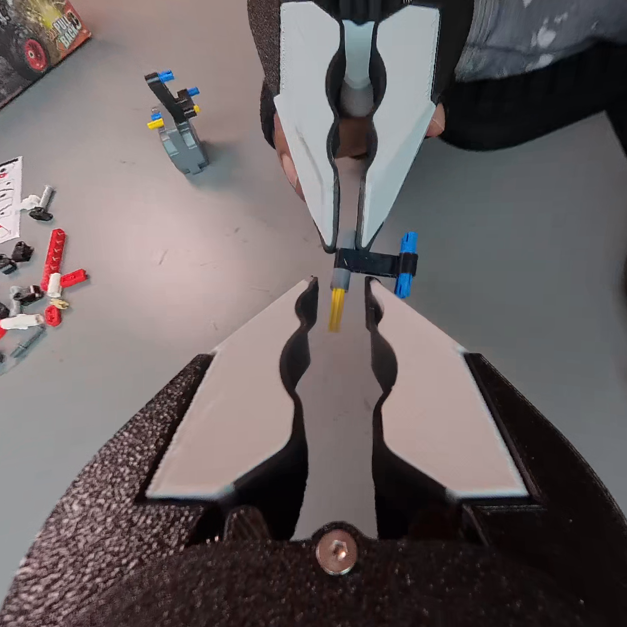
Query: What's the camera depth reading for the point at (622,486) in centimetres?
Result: 14.6cm
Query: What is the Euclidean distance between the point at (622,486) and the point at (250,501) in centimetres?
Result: 17.6cm
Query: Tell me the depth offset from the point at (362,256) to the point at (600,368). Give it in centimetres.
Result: 3.2cm
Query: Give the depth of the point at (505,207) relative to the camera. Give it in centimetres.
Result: 22.7cm
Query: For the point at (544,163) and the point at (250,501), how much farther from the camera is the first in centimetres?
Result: 17.1cm
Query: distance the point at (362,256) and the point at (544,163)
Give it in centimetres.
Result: 19.3cm
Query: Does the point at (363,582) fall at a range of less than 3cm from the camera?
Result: Nope
